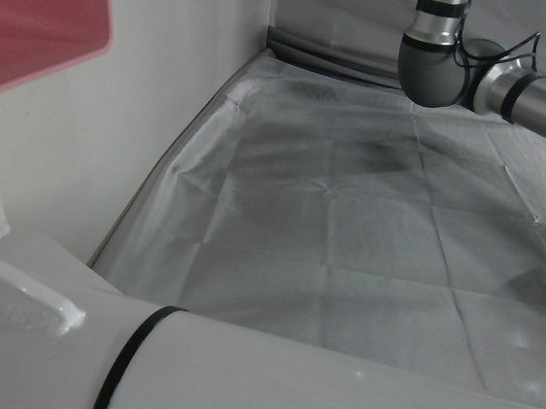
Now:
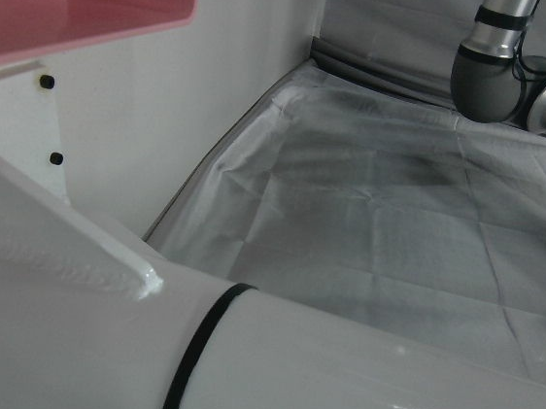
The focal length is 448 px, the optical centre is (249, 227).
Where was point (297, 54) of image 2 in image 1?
[252, 46]
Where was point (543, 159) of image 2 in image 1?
[495, 138]
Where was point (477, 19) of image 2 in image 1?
[418, 9]
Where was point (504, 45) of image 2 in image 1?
[445, 32]
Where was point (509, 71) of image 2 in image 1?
[451, 58]
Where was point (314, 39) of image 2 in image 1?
[269, 28]
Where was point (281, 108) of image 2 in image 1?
[236, 103]
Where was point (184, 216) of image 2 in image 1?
[139, 222]
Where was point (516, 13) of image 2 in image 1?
[454, 0]
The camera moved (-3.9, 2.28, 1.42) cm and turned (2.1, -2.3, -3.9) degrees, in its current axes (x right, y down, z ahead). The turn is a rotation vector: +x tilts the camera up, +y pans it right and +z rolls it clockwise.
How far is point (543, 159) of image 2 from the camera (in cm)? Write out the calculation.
Match in image 1: (495, 138)
Lens distortion: small
With the camera's turn undone = (495, 138) rotated by (-2.1, 2.3, 3.9) degrees = (522, 171)
Shift in x = 522 - 543 = -21 px
Pixels from centre = 522 - 249 = 273 px
Depth = (focal length × move right - pixels from centre × move ahead) / shift = (448 × (-3.9) - 273 × 1.42) / (-21) = (-1747.2 - 387.66) / (-21) = -2134.86 / (-21) = 101.7 cm
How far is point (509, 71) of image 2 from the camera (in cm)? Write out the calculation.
Match in image 1: (451, 58)
Lens distortion: small
With the camera's turn undone = (451, 58) rotated by (-2.1, 2.3, 3.9) degrees = (481, 88)
Shift in x = 481 - 509 = -28 px
Pixels from centre = 481 - 249 = 232 px
Depth = (focal length × move right - pixels from centre × move ahead) / shift = (448 × (-3.9) - 232 × 1.42) / (-28) = (-1747.2 - 329.44) / (-28) = -2076.64 / (-28) = 74.2 cm
